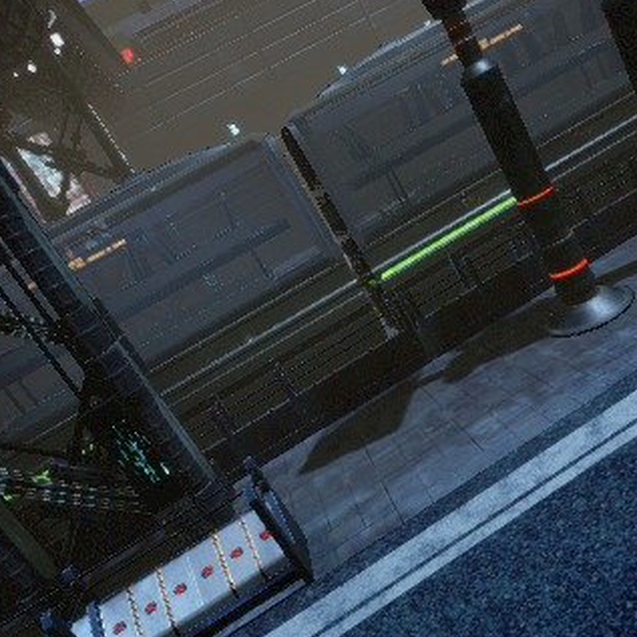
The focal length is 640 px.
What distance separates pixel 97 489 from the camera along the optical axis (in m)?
9.39

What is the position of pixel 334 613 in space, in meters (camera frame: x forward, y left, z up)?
(6.45, -0.20, -2.95)

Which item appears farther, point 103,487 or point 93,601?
point 103,487

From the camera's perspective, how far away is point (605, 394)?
23.3 feet

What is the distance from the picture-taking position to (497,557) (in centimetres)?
578

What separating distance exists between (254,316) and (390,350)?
2.66 m

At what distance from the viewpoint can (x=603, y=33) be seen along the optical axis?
12.1 meters

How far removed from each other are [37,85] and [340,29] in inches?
706

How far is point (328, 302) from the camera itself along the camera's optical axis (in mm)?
12157

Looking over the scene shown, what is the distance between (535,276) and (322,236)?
402 cm

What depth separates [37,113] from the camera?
87.0 ft

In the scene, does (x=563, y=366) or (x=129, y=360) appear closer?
(x=563, y=366)

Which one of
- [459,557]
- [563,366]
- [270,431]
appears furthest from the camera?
[270,431]

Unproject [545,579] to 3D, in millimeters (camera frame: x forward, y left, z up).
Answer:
(5193, -1939, -2221)

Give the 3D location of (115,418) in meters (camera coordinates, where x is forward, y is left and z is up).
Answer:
(8.92, 2.55, -1.32)

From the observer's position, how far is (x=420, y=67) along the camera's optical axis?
115 feet

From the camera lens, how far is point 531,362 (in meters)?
8.91

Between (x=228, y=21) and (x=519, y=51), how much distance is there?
18704 mm

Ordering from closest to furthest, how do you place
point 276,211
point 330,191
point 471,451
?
point 471,451
point 330,191
point 276,211

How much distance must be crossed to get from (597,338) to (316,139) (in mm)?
28790

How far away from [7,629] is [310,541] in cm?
583

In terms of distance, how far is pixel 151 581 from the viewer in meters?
7.80

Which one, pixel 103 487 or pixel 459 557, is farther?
pixel 103 487
